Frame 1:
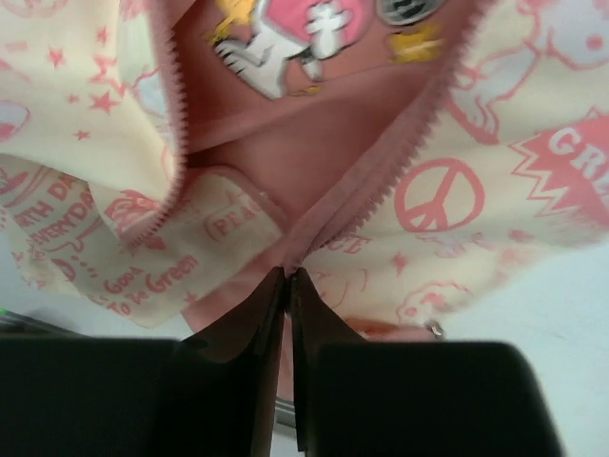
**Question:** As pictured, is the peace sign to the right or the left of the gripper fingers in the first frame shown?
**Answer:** right

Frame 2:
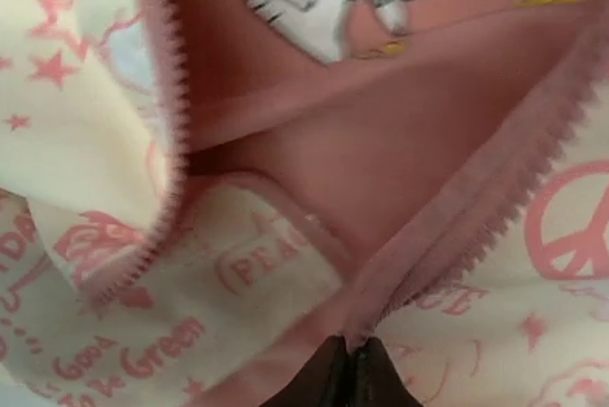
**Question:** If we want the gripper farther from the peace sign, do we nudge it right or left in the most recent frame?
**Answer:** left

